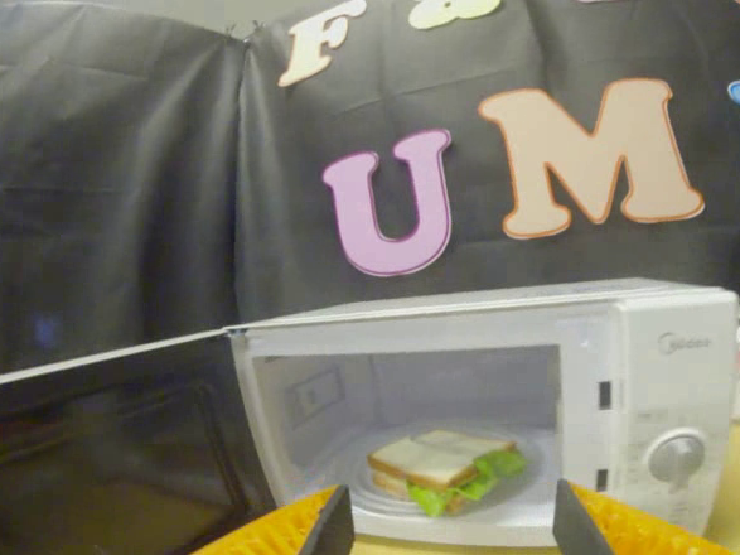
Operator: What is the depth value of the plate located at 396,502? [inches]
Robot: 12.7
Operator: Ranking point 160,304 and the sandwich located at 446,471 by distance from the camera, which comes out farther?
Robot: point 160,304
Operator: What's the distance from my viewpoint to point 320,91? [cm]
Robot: 91.7
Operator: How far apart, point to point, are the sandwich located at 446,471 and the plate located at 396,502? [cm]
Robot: 5.9
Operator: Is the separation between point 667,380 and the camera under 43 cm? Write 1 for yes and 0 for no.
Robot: 1
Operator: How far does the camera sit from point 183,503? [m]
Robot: 0.254
